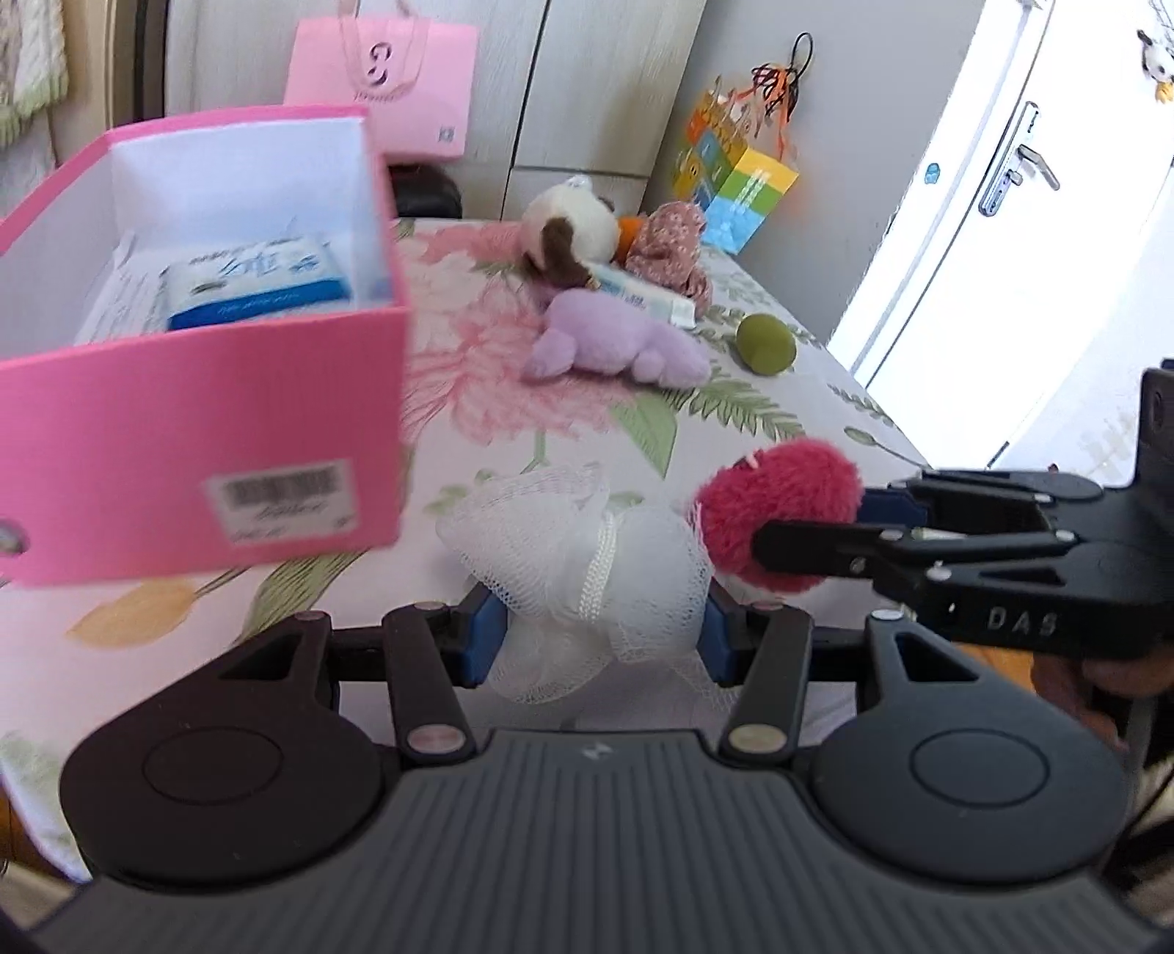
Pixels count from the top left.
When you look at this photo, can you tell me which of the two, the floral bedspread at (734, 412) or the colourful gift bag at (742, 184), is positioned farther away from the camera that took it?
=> The colourful gift bag.
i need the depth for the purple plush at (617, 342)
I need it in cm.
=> 29.9 cm.
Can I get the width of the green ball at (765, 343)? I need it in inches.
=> 1.9 in.
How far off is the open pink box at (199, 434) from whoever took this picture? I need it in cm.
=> 12.8 cm.
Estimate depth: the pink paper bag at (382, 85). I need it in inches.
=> 27.1 in.
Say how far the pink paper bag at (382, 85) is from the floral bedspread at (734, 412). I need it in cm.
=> 79.1 cm.
